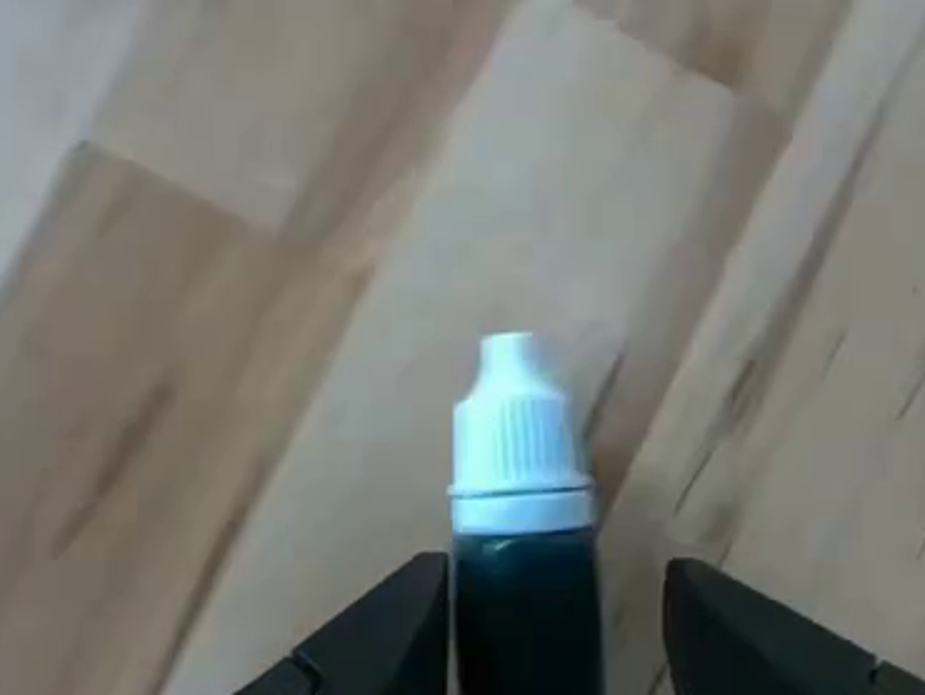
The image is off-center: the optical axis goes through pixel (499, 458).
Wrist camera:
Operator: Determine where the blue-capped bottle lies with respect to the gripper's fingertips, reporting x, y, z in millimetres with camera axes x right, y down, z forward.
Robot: [-6, 1, -9]
